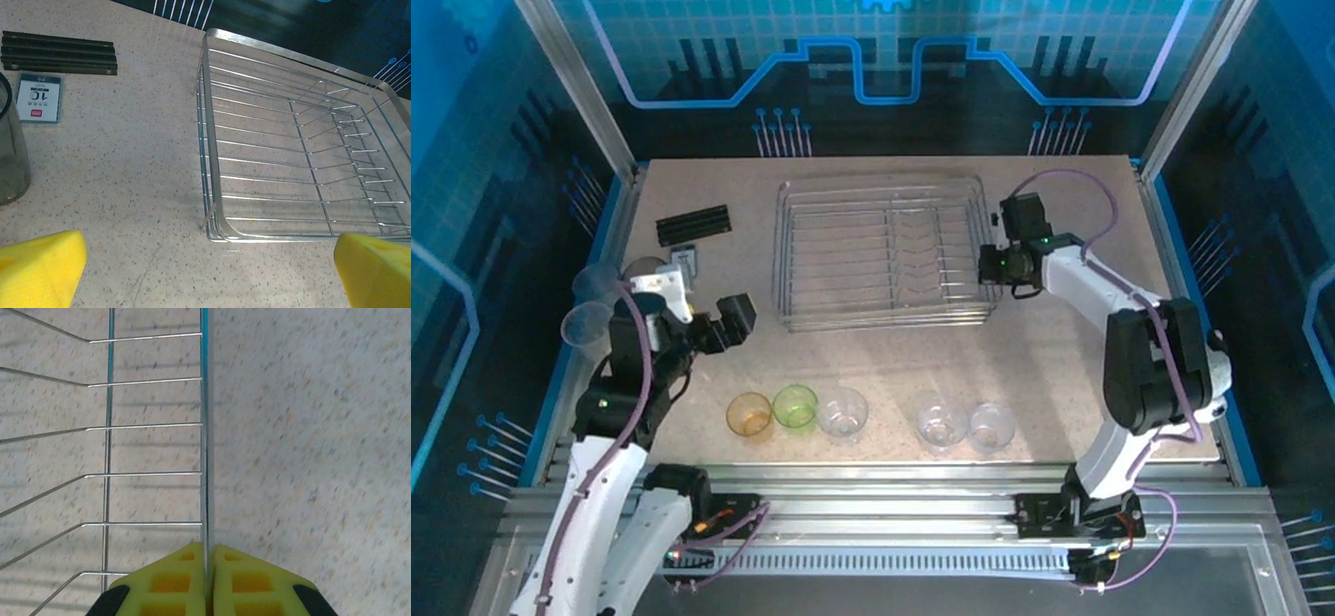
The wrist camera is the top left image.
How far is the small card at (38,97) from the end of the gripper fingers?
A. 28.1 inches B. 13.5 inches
B.
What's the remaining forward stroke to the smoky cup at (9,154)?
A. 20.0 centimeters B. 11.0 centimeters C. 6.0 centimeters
B.
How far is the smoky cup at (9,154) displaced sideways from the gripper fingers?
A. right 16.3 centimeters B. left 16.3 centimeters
B.
